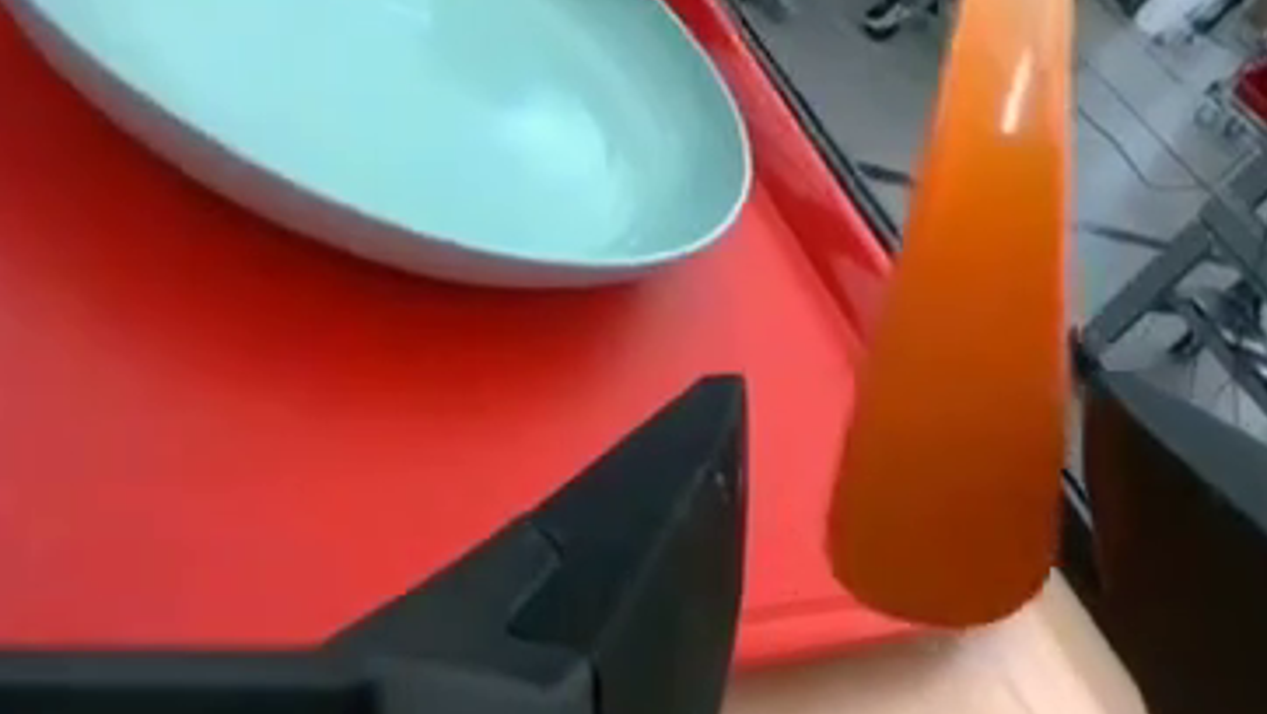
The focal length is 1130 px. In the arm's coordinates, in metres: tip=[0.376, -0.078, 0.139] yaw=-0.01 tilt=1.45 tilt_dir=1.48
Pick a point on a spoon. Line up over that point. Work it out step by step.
Spoon: at (950, 474)
Spot straight below the gripper: (912, 416)
Error right in the picture ≈ 0.000 m
Error up in the picture ≈ -0.012 m
Picture right, in the arm's axes = (cos(yaw), sin(yaw)) = (cos(-0.01), sin(-0.01)) = (1.000, -0.010)
Picture up, in the arm's axes = (-sin(yaw), cos(yaw)) = (0.010, 1.000)
Move = error right × picture right + error up × picture up = 0.000 × (1.000, -0.010) + (-0.012) × (0.010, 1.000) = (0.000, -0.012) m
New position = tip + move = (0.376, -0.078) + (0.000, -0.012) = (0.376, -0.090) m
Distance to move = √(0.000² + (-0.012)²) = 0.012 m
Lined up already (within 0.02 m)? 0.012 < 0.02, so yes
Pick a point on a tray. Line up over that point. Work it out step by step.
Tray: at (85, 421)
Spot straight below the gripper: (912, 416)
Error right in the picture ≈ -0.086 m
Error up in the picture ≈ 0.084 m
Picture right, in the arm's axes = (cos(yaw), sin(yaw)) = (cos(-0.01), sin(-0.01)) = (1.000, -0.010)
Picture up, in the arm's axes = (-sin(yaw), cos(yaw)) = (0.010, 1.000)
Move = error right × picture right + error up × picture up = -0.086 × (1.000, -0.010) + 0.084 × (0.010, 1.000) = (-0.085, 0.085) m
New position = tip + move = (0.376, -0.078) + (-0.085, 0.085) = (0.291, 0.007) m
Distance to move = √((-0.085)² + 0.085²) = 0.120 m
Lined up already (within 0.02 m)? 0.120 ≥ 0.02, so no
